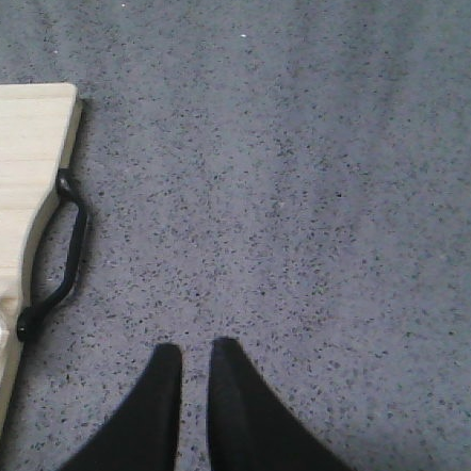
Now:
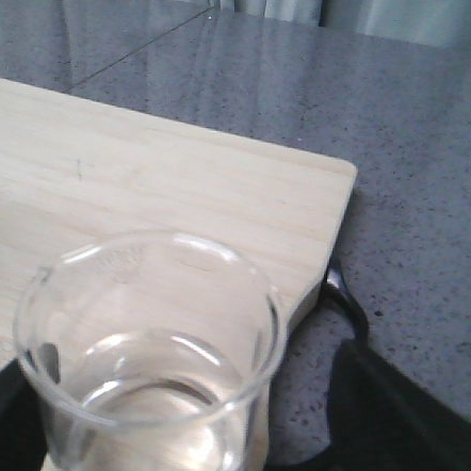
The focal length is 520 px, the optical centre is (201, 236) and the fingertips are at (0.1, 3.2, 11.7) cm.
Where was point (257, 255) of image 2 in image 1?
[7, 186]
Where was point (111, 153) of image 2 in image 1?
out of view
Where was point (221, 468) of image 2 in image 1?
out of view
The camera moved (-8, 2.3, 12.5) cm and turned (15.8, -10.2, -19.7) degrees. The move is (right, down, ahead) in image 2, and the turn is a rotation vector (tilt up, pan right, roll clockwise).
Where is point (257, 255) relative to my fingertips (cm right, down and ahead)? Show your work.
In image 1: (7, 186)
Lens distortion: small
Without the rotation = (7, 186) rotated by (-15.8, 10.2, 19.7) degrees = (109, 283)
Disparity in x = 109 - 257 = -148 px
Pixels from centre = 109 - 201 = -92 px
Depth = (focal length * move right - pixels from centre * move ahead) / disparity = (520 * (-8) - (-92) * 12.5) / (-148) = (-4160 - (-1150)) / (-148) = -3010 / (-148) = 20.3 cm
Right of the camera = (x - centre x) * depth / focal length = (257 - 201) * 20.3 / 520 = 2.2 cm
Down from the camera = (y - centre y) * depth / focal length = (255 - 236) * 20.3 / 520 = 0.7 cm
From the fingertips = (right, down, depth) - fingertips = (2.2, 0.7, 20.3) - (0.1, 3.2, 11.7) = (2.1, -2.5, 8.6) cm
Would closing now pinch that exact spot? no
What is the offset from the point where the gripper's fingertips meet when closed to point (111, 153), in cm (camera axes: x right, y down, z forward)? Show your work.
In image 1: out of view, so can't triangulate
Depth ~ 26.9 cm
Right of the camera = (x - centre x) * depth / focal length = (111 - 201) * 26.9 / 520 = -4.7 cm
Down from the camera = (y - centre y) * depth / focal length = (153 - 236) * 26.9 / 520 = -4.3 cm
From the fingertips = (right, down, depth) - fingertips = (-4.7, -4.3, 26.9) - (0.1, 3.2, 11.7) = (-4.8, -7.5, 15.2) cm
Would closing now pinch that exact spot? no
